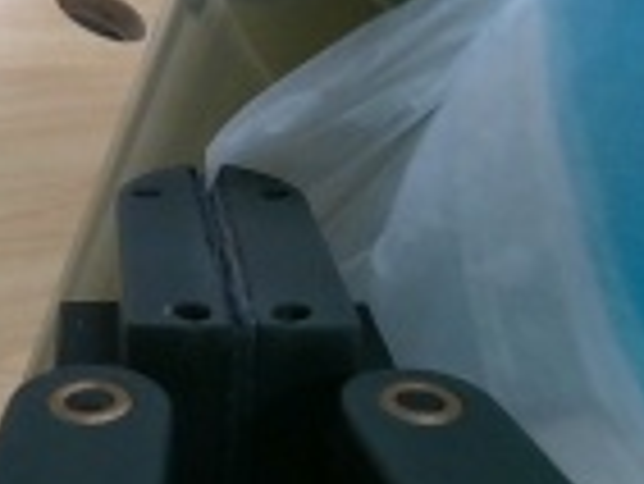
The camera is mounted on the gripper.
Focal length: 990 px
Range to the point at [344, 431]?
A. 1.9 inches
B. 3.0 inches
B
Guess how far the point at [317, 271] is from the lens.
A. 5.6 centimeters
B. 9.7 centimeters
B
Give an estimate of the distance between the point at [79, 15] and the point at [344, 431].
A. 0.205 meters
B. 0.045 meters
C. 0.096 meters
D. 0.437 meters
D
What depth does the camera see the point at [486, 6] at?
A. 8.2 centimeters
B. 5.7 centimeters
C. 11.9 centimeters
C
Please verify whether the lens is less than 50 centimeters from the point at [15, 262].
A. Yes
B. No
A
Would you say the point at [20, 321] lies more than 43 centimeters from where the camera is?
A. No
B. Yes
A
